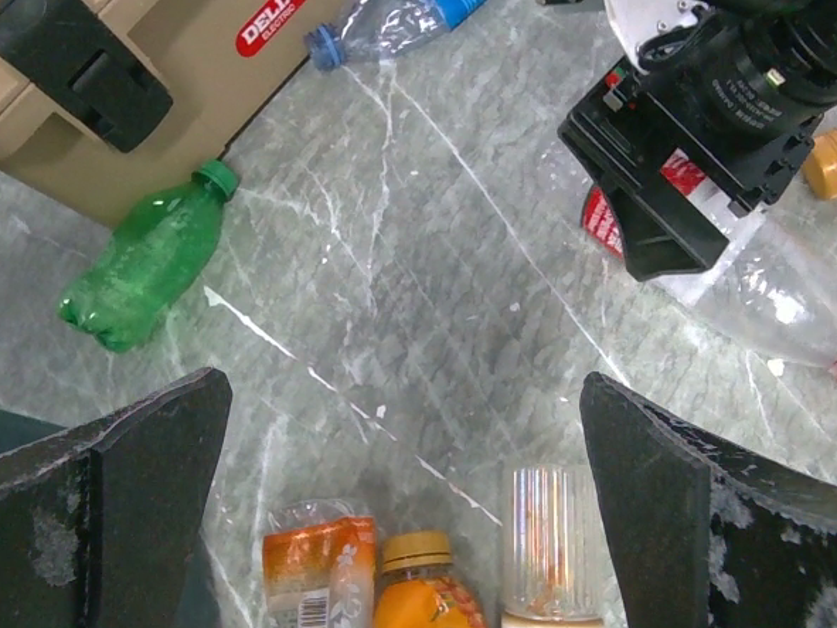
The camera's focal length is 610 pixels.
**Question:** Does the green bottle at (118,299) sit sideways between the red-and-white label at (276,12) and the image's left edge?
**Answer:** Yes.

**Question:** If the picture were flipped upside down, would the red-and-white label at (276,12) be below the green bottle at (118,299)?
**Answer:** Yes.

**Question:** After rotating the photo 90 degrees clockwise, is the red-and-white label at (276,12) higher or lower than the green bottle at (118,299)?
**Answer:** Lower.

**Question:** Starting a slow downward pan at the top of the picture, which would a viewer see before the other: the red-and-white label at (276,12) or the green bottle at (118,299)?
**Answer:** The red-and-white label.

